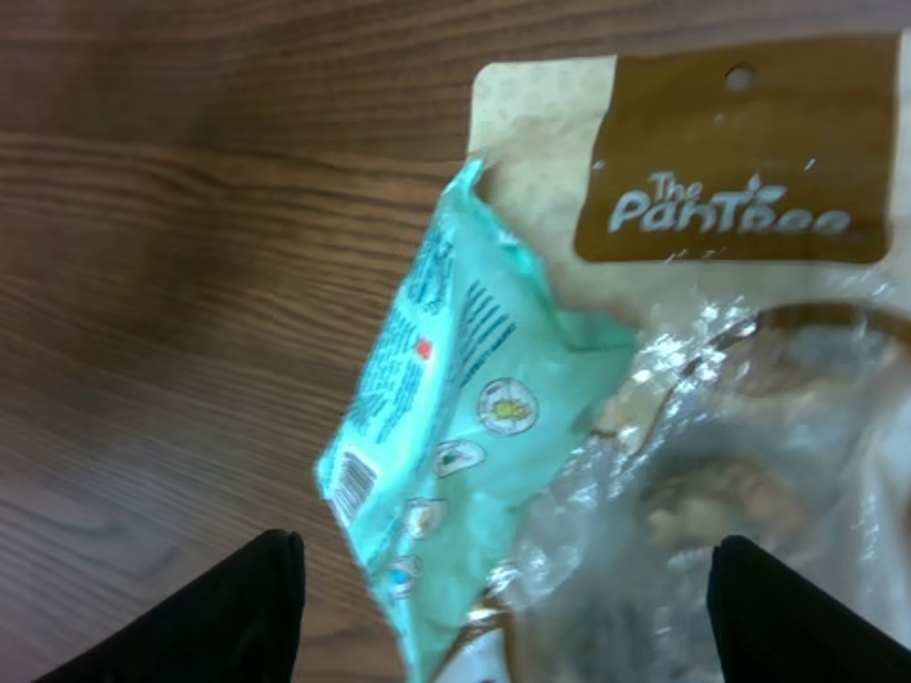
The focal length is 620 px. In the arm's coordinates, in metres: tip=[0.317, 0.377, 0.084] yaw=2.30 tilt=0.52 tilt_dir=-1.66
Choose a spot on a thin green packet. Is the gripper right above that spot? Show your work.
Thin green packet: at (492, 372)
Going straight down, the gripper lands at: (606, 461)
Error right in the picture ≈ -0.017 m
Error up in the picture ≈ 0.026 m
Picture right, in the arm's axes = (cos(yaw), sin(yaw)) = (cos(2.30), sin(2.30)) = (-0.666, 0.746)
Picture up, in the arm's axes = (-sin(yaw), cos(yaw)) = (-0.746, -0.666)
Move = error right × picture right + error up × picture up = -0.017 × (-0.666, 0.746) + 0.026 × (-0.746, -0.666) = (-0.008, -0.030) m
Goal = tip + move = (0.317, 0.377) + (-0.008, -0.030) = (0.309, 0.347) m
Length of the move = √((-0.008)² + (-0.030)²) = 0.031 m
Lined up (within 0.02 m)? 0.031 ≥ 0.02, so no
